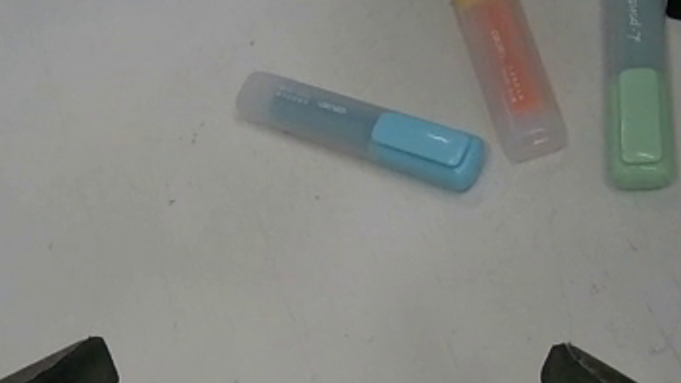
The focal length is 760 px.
- If this photo were mirrored top-to-bottom, would the green highlighter at pixel (641, 162) appear on the right or left of the blue highlighter at pixel (445, 156)?
- right
- Tallying items from right to left across the image, does the blue highlighter at pixel (445, 156) get tallied before the green highlighter at pixel (641, 162)?
- no
- Which half of the photo would a careless crop have to discard to lose the orange highlighter at pixel (501, 45), right or left?
- right
- If someone accidentally deleted half the image and the orange highlighter at pixel (501, 45) survived, which half went, left or right?
- left
